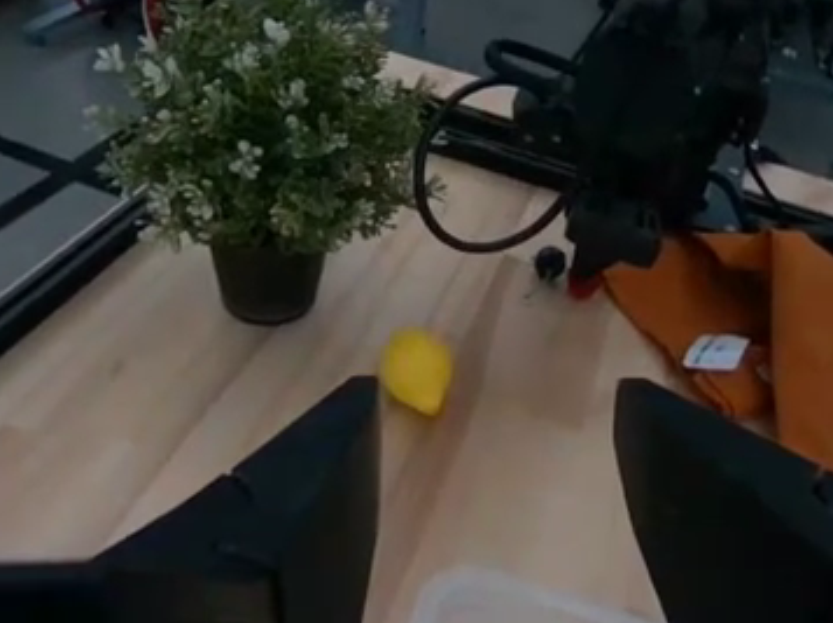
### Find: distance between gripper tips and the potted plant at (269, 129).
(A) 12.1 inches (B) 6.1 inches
A

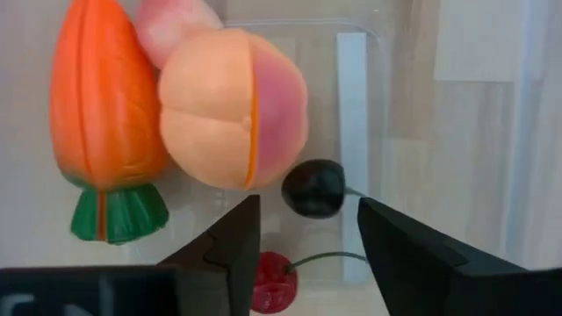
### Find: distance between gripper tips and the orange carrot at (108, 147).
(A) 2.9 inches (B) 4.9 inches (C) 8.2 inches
A

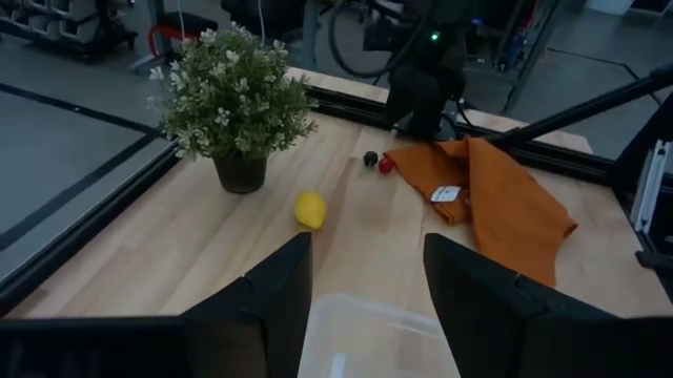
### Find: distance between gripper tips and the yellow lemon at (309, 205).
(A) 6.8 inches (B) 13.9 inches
B

